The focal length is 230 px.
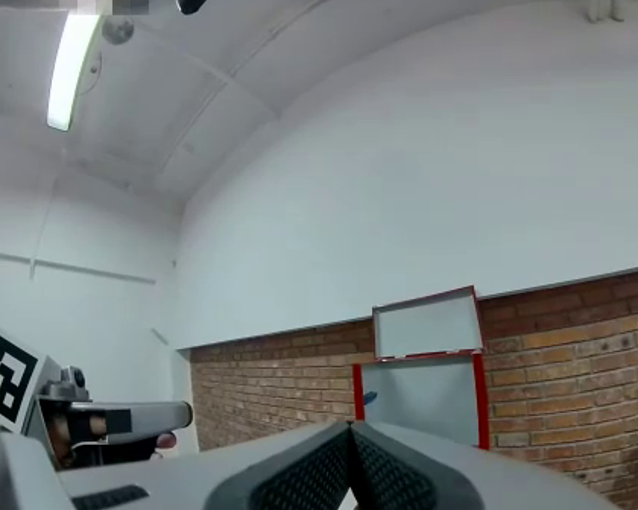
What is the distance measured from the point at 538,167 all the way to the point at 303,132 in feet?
4.42

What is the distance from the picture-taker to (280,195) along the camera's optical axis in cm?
143.5

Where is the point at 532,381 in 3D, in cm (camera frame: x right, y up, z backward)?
(69.6, -39.0, -47.8)

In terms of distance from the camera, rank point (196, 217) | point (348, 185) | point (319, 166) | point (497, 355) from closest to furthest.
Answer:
1. point (497, 355)
2. point (348, 185)
3. point (319, 166)
4. point (196, 217)

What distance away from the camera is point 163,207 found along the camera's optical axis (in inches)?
98.83

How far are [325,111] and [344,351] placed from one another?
1.45 m

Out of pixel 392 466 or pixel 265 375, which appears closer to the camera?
pixel 392 466

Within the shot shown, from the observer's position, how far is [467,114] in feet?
2.64

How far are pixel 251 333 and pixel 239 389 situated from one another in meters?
0.53

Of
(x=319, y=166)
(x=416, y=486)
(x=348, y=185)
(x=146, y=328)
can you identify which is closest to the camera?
(x=416, y=486)

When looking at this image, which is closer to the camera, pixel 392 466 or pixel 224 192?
pixel 392 466

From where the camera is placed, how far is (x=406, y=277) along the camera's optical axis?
2.552 ft

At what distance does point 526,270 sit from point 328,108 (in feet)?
4.73

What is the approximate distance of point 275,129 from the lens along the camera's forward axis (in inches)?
70.08

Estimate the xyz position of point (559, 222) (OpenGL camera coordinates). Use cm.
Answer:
(72.6, 14.3, -49.0)

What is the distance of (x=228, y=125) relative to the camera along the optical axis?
1.84m

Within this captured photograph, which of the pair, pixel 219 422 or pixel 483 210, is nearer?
pixel 483 210

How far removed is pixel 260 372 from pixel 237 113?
192.2 cm

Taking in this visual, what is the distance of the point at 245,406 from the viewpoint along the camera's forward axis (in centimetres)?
133.1

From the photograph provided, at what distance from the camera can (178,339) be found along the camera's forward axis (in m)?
1.98

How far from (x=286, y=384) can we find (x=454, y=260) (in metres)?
1.07

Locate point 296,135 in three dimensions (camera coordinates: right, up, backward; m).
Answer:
(-0.162, 0.813, -1.545)

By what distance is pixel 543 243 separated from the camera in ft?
1.68
